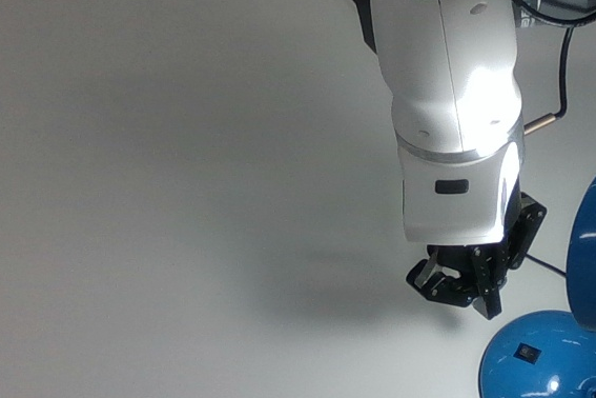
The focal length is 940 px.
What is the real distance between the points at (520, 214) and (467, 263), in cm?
6.2
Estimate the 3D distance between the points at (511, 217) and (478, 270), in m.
0.065
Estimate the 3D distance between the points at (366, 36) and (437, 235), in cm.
14.6
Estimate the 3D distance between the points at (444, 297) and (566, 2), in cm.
24.1
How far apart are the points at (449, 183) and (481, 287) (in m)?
0.171
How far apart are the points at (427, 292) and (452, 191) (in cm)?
13.0
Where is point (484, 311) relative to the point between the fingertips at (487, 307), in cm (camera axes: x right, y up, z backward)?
-0.5, -0.1, 1.4
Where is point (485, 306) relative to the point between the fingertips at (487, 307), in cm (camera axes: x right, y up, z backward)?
-0.4, 0.3, 1.8
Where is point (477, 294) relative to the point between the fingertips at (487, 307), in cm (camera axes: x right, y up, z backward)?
-1.3, 1.5, 4.1
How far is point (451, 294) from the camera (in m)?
0.732
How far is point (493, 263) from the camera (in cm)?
74.4
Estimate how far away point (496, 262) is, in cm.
73.8
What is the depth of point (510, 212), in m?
0.674
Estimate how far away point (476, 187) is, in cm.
60.0
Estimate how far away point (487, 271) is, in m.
0.735
